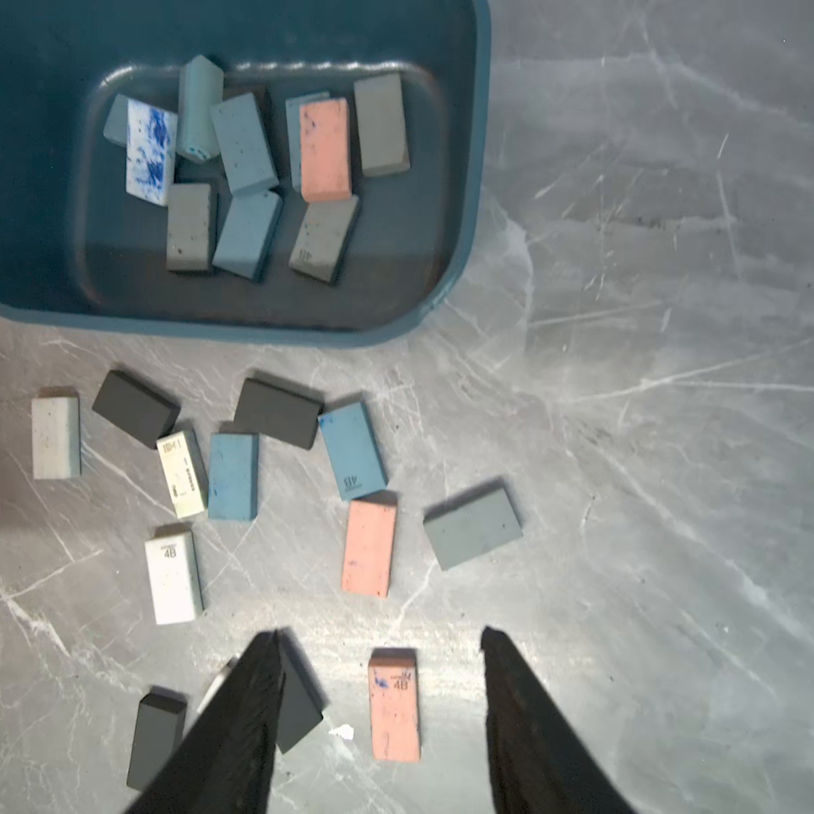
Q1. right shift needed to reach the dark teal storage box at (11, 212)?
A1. No.

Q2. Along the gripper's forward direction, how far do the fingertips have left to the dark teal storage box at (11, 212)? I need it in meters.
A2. 0.188

